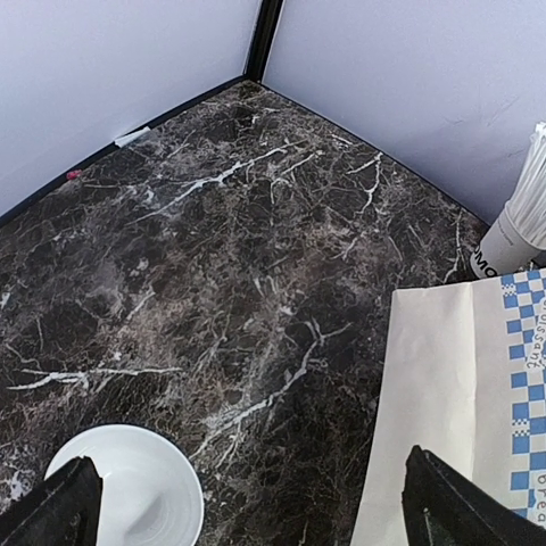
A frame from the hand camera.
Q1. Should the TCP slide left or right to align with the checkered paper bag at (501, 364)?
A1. right

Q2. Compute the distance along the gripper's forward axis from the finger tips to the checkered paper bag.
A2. around 12.3 cm

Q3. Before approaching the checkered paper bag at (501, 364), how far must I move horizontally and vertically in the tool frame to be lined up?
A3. 18.0 cm right and 6.5 cm down

